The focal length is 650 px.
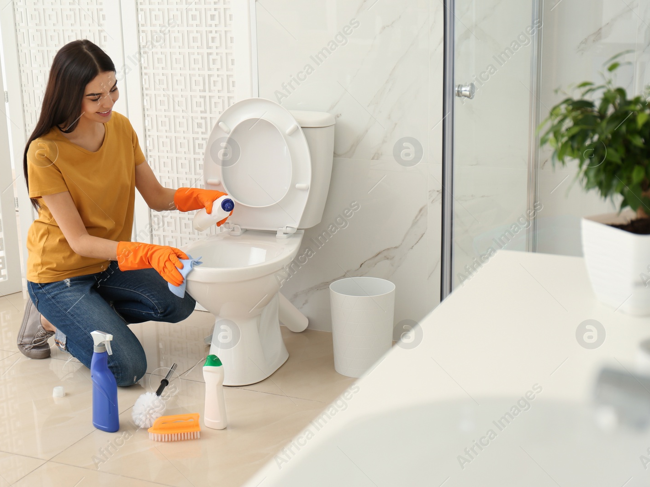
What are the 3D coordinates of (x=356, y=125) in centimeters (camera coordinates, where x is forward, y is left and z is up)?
(216, -11, 39)

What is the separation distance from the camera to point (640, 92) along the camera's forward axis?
0.52m

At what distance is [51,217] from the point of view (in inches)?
77.6

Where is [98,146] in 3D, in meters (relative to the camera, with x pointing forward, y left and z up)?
(2.01, 0.71, 0.30)

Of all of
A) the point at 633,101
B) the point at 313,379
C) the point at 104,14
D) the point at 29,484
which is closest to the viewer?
the point at 633,101

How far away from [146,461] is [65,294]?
0.63 metres

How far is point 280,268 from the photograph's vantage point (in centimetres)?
193

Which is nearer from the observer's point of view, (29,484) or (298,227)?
(29,484)

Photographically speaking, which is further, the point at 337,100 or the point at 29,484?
the point at 337,100

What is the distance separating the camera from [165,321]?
2.19 meters

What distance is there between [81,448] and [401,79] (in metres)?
1.43

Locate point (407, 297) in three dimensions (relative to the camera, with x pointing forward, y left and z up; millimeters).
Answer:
(2242, -287, -187)

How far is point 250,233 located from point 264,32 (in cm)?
69

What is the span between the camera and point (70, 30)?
2467 millimetres

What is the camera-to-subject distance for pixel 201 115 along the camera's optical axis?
2.36 m

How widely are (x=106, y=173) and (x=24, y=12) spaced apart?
3.30 feet

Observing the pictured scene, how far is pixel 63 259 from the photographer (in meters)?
1.98

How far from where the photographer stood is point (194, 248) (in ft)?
6.70

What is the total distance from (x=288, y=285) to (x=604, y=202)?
188cm

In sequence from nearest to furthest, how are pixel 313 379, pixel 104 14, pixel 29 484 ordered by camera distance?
pixel 29 484 → pixel 313 379 → pixel 104 14

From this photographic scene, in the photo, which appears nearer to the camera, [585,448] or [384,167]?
[585,448]

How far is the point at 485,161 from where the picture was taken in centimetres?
93

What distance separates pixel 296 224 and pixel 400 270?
16.0 inches
